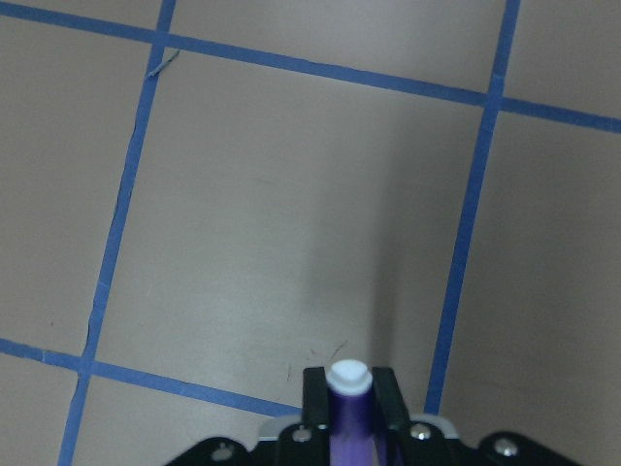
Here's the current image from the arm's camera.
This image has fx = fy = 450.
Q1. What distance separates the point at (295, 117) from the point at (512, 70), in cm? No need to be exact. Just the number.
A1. 16

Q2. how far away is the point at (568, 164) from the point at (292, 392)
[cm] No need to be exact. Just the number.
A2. 25

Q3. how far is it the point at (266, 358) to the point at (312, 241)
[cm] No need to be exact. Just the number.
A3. 9

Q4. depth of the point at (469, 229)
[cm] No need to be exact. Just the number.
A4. 32

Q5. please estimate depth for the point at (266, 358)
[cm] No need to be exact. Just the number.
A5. 33

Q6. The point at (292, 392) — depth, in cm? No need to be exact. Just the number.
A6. 32

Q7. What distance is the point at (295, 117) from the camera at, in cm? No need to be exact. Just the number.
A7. 33

